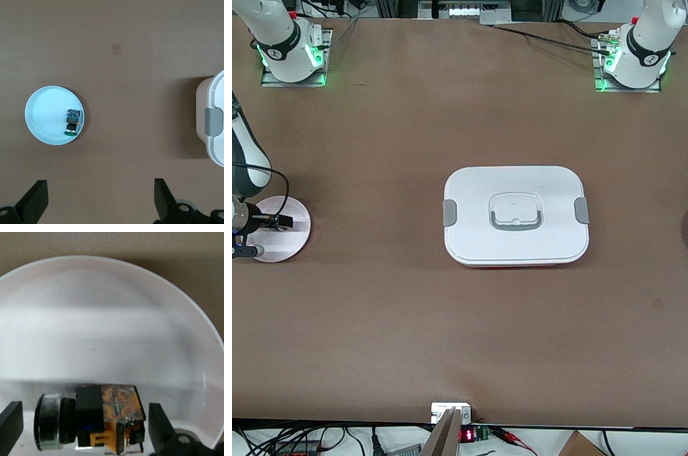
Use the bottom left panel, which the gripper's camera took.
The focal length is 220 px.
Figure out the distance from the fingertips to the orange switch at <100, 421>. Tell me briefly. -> Distance from the claw tips to the orange switch at <100, 421> is estimated at 1.5 inches.
